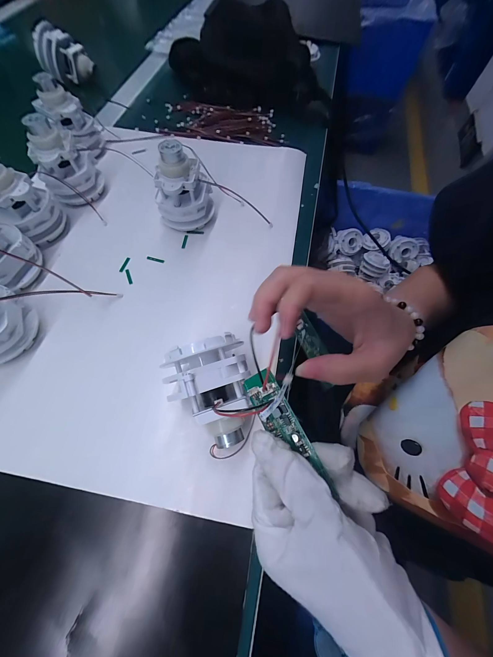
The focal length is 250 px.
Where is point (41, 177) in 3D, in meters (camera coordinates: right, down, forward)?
(-0.244, -0.180, 0.295)

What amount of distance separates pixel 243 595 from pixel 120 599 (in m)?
0.08

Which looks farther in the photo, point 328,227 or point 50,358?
point 328,227

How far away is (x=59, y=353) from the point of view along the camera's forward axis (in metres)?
0.25

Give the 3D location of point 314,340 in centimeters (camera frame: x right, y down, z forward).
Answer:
(5.9, 1.0, 21.4)

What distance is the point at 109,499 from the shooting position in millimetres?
193

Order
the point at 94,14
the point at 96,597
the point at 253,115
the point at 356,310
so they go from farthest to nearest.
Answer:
the point at 94,14 → the point at 253,115 → the point at 96,597 → the point at 356,310

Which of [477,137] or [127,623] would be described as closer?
[127,623]

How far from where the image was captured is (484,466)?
17.7cm

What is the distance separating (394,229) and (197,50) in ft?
2.01

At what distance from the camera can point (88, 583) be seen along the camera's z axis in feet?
0.57

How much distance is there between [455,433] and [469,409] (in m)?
0.02

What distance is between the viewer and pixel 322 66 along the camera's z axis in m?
0.67

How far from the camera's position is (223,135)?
0.39 m

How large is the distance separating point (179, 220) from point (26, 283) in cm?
17.8

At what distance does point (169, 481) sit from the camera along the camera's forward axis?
0.20 metres

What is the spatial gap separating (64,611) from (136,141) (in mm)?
533

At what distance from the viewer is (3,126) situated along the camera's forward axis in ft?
2.19

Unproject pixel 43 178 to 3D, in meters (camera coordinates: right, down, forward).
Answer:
(-0.240, -0.178, 0.293)

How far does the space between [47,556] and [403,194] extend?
88.3 cm

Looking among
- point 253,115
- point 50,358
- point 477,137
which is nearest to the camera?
point 50,358

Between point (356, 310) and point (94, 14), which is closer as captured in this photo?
point (356, 310)

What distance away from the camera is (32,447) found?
0.21 metres
